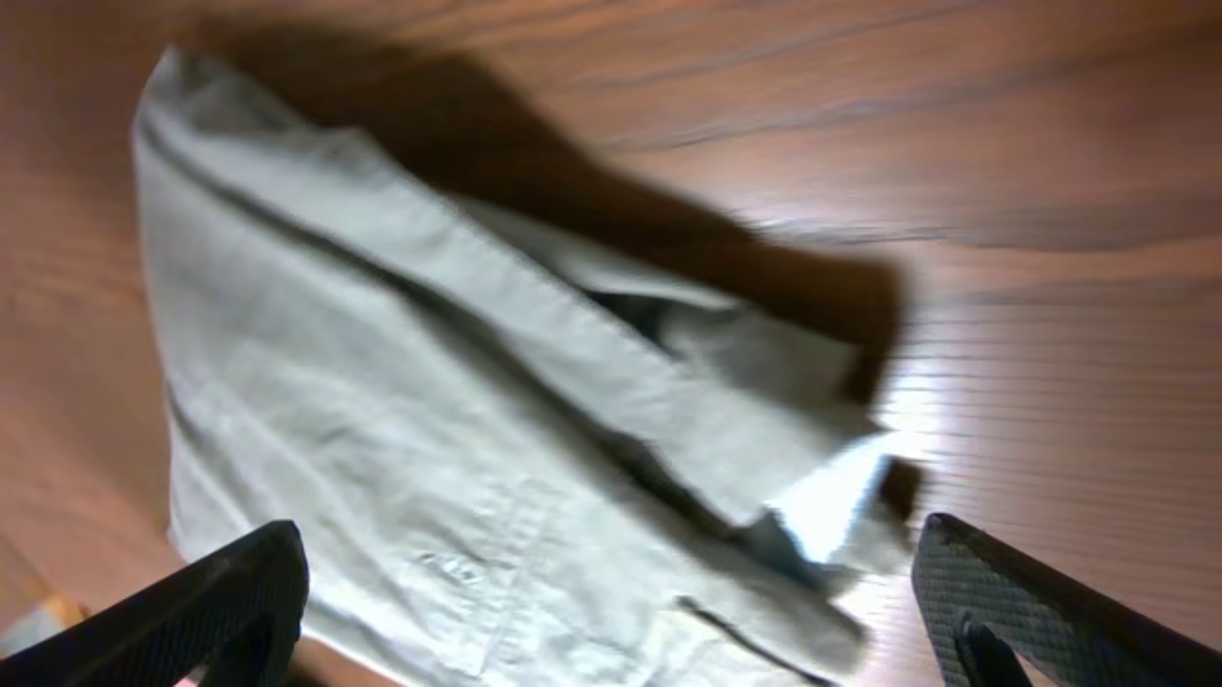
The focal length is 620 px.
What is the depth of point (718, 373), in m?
0.154
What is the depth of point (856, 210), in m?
0.149
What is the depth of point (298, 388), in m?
0.223
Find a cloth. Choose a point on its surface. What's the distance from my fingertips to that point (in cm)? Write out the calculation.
Where the fingertips would meet: at (604, 568), depth ≈ 9.5 cm
Cloth: at (464, 392), depth ≈ 18.9 cm
Forward = object depth − fingertip depth = 18.9 − 9.5 = 9.4 cm
Right of the fingertips ≈ -4.3 cm
Down from the fingertips ≈ -1.9 cm
Total distance = √(forward² + right² + down²) = √(9.4² + (-4.3)² + (-1.9)²) = 10.5 cm
